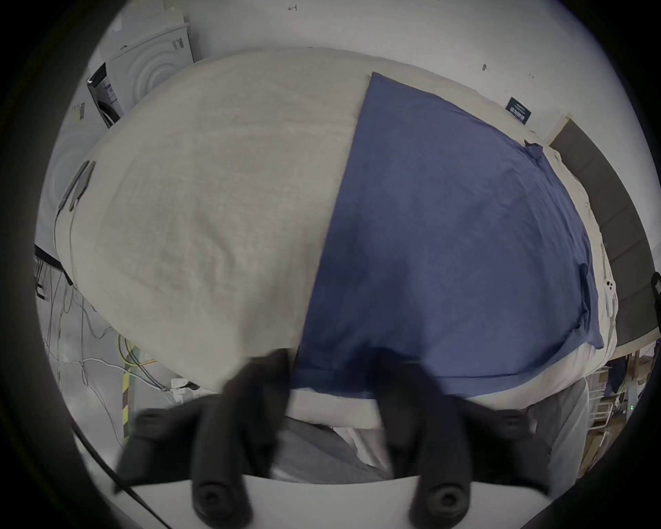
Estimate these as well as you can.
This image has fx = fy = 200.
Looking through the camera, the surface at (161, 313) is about 11 cm away.
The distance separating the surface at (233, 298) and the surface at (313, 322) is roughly 5 cm.
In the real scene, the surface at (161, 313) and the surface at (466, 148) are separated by 41 cm, point to point.
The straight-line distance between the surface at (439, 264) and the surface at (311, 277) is 10 cm.
